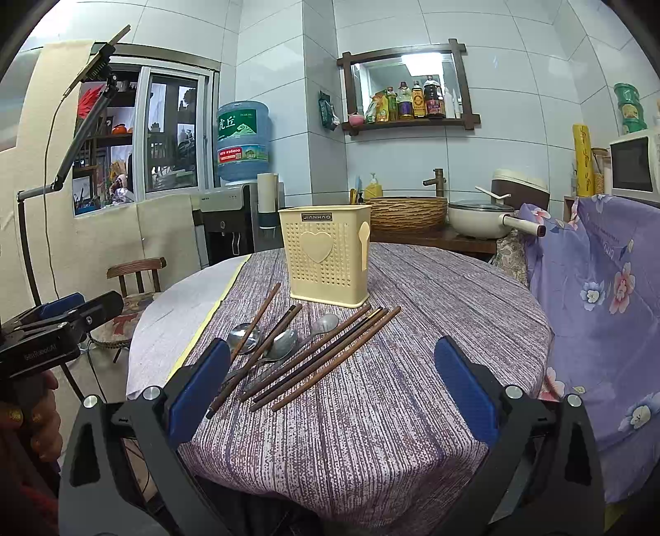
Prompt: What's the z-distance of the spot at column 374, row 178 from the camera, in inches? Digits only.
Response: 52.3

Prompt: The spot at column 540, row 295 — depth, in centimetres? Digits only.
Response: 59.8

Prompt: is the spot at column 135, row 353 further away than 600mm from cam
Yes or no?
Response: No

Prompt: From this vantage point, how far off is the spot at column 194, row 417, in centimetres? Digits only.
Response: 6.9

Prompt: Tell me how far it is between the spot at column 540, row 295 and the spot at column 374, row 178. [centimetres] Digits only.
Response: 101.9

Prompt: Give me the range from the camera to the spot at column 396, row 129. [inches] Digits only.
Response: 48.0

